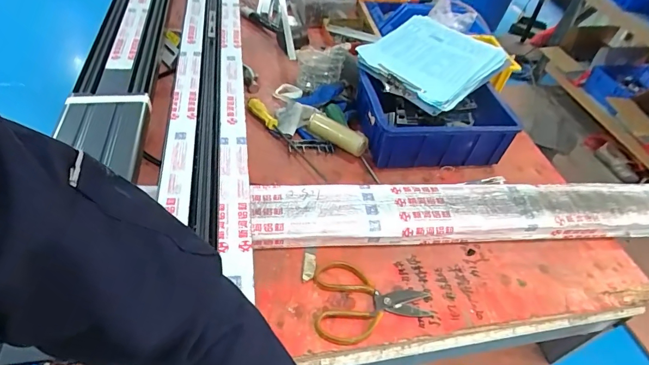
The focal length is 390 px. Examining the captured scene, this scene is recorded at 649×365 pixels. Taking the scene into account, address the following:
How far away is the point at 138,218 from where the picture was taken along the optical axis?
10.58 inches

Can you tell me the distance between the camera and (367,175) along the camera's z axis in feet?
2.451

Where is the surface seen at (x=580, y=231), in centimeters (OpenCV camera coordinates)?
(44.3, 8.5, 67.3)

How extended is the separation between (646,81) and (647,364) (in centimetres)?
144.4

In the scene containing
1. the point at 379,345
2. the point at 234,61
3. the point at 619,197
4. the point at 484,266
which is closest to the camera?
the point at 379,345

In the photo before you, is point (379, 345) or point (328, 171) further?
point (328, 171)

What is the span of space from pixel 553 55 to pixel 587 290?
201.3 centimetres

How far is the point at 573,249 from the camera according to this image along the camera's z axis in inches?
26.72

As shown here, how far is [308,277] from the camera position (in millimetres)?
591

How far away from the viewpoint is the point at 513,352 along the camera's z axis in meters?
0.807

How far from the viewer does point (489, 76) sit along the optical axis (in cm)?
81.7

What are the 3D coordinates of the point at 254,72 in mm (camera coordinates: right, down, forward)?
(-166, -261, 922)

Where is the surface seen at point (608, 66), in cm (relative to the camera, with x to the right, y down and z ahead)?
(144.7, -58.8, 197.8)

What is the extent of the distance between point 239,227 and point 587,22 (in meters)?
2.448

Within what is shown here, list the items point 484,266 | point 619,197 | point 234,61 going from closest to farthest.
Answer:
point 484,266 < point 619,197 < point 234,61

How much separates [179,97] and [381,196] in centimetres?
42.3

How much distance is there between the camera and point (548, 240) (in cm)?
68.3

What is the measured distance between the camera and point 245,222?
1.858ft

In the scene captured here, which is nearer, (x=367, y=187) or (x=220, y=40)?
(x=367, y=187)

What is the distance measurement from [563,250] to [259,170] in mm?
563

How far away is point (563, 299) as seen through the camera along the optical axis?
0.608 meters

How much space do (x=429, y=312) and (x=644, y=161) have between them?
179.9 cm

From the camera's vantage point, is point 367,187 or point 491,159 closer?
point 367,187
